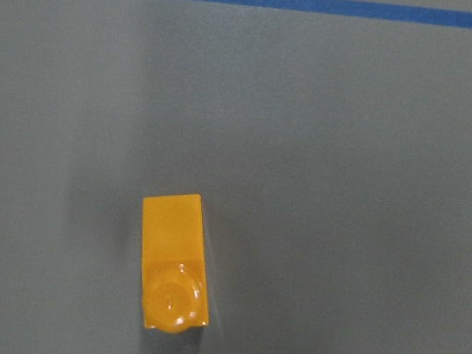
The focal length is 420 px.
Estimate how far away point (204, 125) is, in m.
0.25
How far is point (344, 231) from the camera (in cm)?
24.0
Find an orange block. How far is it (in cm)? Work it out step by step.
Location: (173, 250)
Edge pixels: (168, 195), (177, 332)
Apparent size = sqrt((177 - 168)^2 + (332 - 195)^2) = 137 px
Real size: about 7.0 cm
Distance = focal length * real size / apparent size = 420 * 7.0 / 137 = 21.5 cm
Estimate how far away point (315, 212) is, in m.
0.24
